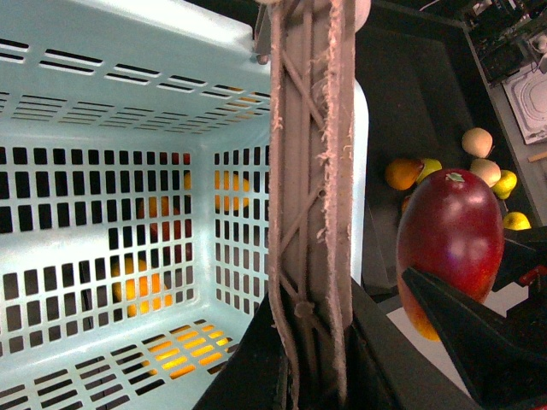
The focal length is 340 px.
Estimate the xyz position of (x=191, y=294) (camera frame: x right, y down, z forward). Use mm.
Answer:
(-91, 95, 382)

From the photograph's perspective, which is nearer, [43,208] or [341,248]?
[341,248]

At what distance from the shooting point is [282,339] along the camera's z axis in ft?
0.220

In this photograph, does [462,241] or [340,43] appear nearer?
[340,43]

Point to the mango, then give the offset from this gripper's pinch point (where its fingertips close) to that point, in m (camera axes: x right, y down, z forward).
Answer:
(449, 240), offset (0.086, -0.002, 0.084)

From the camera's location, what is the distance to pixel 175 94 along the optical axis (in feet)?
0.717

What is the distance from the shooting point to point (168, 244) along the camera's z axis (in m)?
0.356

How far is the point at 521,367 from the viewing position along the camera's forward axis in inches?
6.10

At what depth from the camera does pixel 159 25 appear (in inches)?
5.60

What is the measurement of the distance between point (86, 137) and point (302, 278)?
0.299 meters

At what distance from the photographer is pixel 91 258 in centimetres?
31.3

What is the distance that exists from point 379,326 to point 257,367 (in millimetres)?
27

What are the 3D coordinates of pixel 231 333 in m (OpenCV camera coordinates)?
(-0.042, 0.126, 0.346)

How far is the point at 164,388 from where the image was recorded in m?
0.275

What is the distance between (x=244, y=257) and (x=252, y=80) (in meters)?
0.223

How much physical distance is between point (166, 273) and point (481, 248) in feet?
0.962

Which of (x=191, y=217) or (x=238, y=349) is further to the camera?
(x=191, y=217)

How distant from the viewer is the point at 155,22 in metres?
0.141
